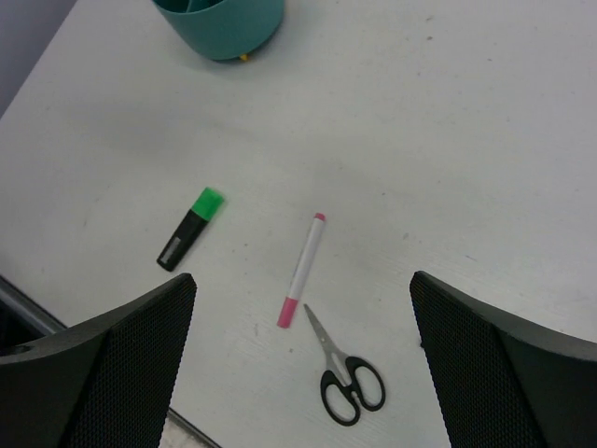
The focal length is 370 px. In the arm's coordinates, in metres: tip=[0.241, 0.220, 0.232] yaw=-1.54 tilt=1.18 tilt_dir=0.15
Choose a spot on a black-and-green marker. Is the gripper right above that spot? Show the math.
Black-and-green marker: pixel (189, 229)
Going straight down, the gripper lands at: (368, 310)
Error right in the picture ≈ -0.195 m
Error up in the picture ≈ 0.092 m
Picture right, in the arm's axes = (cos(yaw), sin(yaw)) = (cos(-1.54), sin(-1.54)) = (0.031, -1.000)
Picture up, in the arm's axes = (-sin(yaw), cos(yaw)) = (1.000, 0.031)
Move = error right × picture right + error up × picture up = -0.195 × (0.031, -1.000) + 0.092 × (1.000, 0.031) = (0.086, 0.198) m
New position = tip + move = (0.241, 0.220) + (0.086, 0.198) = (0.327, 0.418) m
Length of the move = √(0.086² + 0.198²) = 0.216 m
Lined up (within 0.02 m)? 0.216 ≥ 0.02, so no
